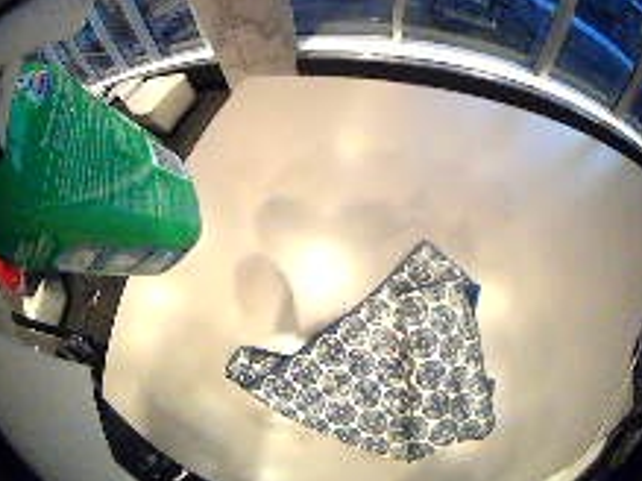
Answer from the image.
The estimated depth of the surface at (452,268) from the camera is 31.0 cm.
The camera is separated from the surface at (230,80) by 122.8 cm.
Measured in 3D, the distance from the surface at (209,300) to the surface at (247,156) is 28.7 cm.
